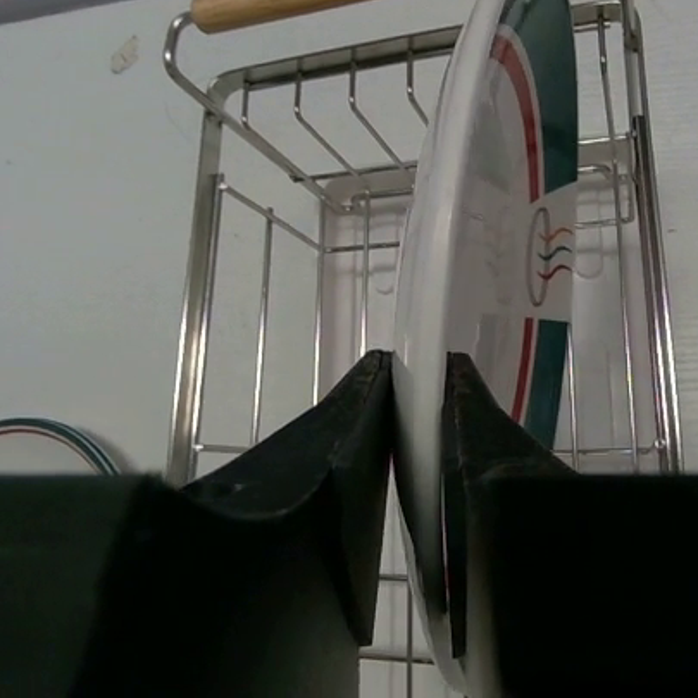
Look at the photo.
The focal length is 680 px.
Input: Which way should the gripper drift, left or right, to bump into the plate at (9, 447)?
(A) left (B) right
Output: (A)
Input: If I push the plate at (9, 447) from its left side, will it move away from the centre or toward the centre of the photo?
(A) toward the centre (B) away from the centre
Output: (A)
